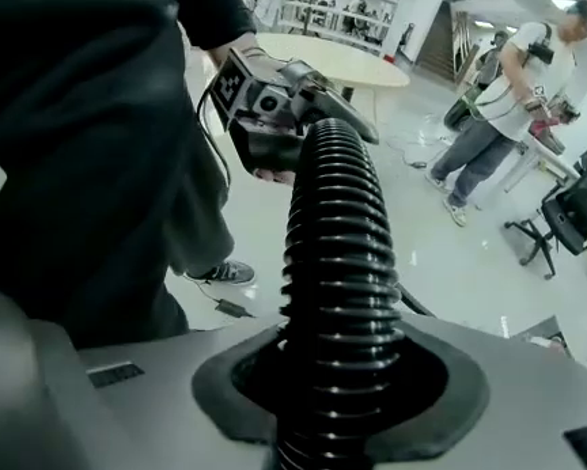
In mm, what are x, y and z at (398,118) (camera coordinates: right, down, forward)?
(1267, -1454, 2085)

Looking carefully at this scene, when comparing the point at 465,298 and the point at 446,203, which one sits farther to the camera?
the point at 446,203

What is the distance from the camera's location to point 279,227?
3.780ft

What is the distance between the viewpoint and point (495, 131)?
796 mm

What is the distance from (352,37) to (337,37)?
267mm

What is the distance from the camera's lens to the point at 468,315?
0.895m

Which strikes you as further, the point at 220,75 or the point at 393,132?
the point at 393,132

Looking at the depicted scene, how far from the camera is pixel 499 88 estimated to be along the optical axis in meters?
0.651

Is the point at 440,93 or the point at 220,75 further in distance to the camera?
the point at 440,93

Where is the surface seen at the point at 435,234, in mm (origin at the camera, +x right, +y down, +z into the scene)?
(958, 16, 1192)

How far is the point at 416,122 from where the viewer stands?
2.094 m

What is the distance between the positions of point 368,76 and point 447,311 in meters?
1.261

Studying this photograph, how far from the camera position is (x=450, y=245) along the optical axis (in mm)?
1150

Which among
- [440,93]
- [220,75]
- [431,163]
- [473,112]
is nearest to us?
[220,75]

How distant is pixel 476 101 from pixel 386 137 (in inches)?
39.56

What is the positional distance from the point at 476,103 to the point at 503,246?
118.2 cm

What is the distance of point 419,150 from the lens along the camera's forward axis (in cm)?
174.1

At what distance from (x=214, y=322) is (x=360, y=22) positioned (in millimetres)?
4444

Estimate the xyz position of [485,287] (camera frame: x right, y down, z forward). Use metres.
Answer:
(1.232, 0.395, 0.983)

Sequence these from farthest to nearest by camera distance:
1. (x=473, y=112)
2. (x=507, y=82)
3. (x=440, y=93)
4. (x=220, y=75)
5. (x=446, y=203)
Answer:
1. (x=440, y=93)
2. (x=446, y=203)
3. (x=473, y=112)
4. (x=507, y=82)
5. (x=220, y=75)

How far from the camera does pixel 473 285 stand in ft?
3.253

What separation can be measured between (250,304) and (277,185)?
73.5cm

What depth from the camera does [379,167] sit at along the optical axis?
151.6 centimetres
